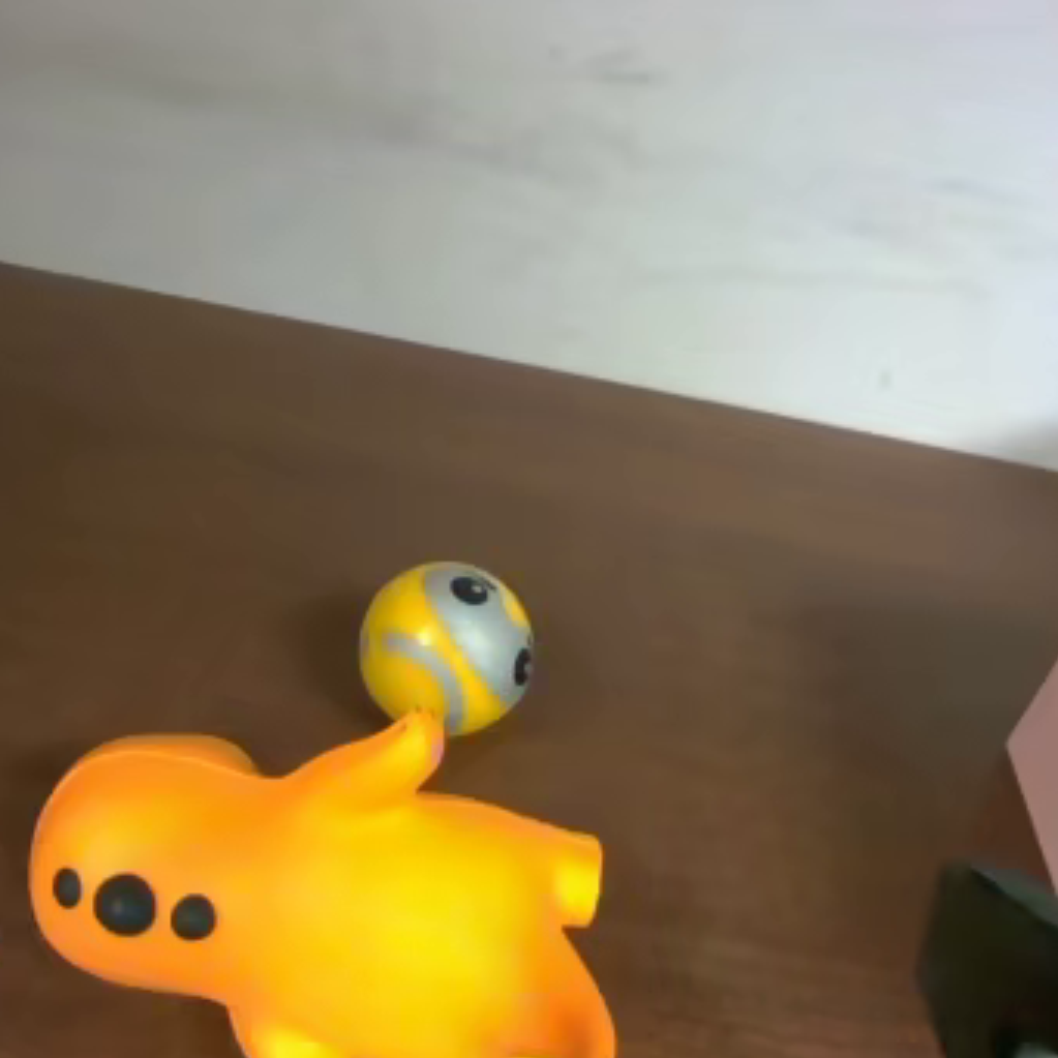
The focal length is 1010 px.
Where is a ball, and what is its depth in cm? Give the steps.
Pixel: (445, 631)
Opposite edges: (361, 648), (532, 648)
Span in the image = 532 - 361 = 171 px
Physical span: about 5.4 cm
Distance = focal length * physical span / span in the image = 1010 * 5.4 / 171 = 31.9 cm
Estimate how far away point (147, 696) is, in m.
0.341
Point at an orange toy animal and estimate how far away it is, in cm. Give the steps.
Pixel: (321, 898)
Opposite edges: (51, 941), (598, 897)
Span in the image = sqrt((598 - 51)^2 + (941 - 897)^2) = 549 px
Physical span: about 12.4 cm
Distance = focal length * physical span / span in the image = 1010 * 12.4 / 549 = 22.8 cm
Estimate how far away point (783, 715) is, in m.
0.375
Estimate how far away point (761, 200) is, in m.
0.542
